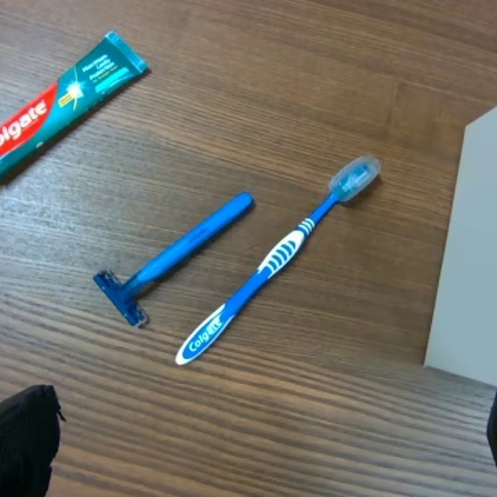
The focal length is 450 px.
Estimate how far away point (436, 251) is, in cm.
32.8
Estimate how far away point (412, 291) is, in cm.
32.1
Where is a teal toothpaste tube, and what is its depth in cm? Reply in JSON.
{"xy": [112, 66], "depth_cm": 29.5}
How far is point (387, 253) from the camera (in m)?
0.322
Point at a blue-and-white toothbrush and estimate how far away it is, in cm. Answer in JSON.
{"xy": [361, 171], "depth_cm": 30.4}
